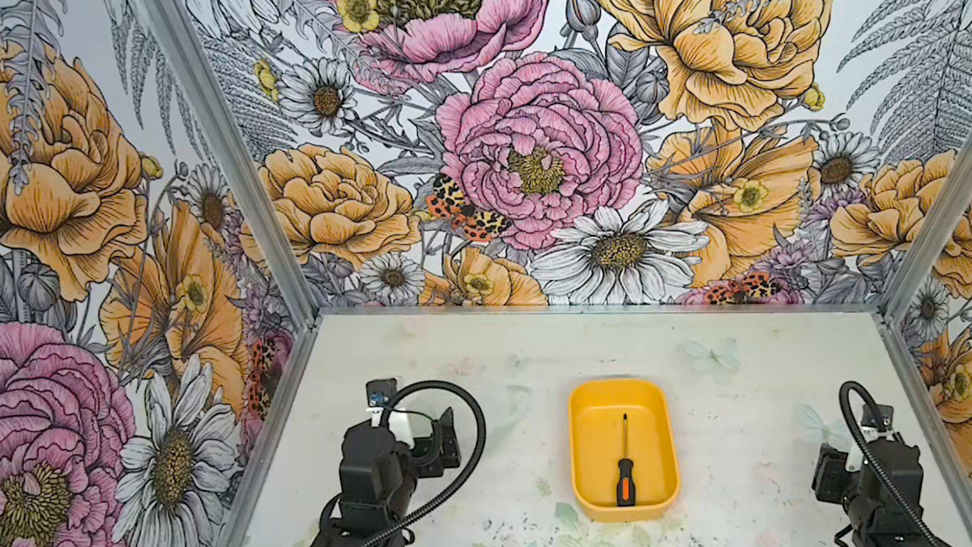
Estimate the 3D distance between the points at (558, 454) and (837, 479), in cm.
43.4
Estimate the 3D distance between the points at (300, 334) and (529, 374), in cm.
50.3
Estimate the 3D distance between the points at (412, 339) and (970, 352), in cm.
100.3
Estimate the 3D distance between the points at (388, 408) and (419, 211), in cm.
50.5
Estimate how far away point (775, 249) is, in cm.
117.7
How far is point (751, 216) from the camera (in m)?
1.108
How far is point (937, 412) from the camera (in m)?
1.140
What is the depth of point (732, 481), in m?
1.008
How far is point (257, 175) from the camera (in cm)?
103.8
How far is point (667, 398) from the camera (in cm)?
108.9
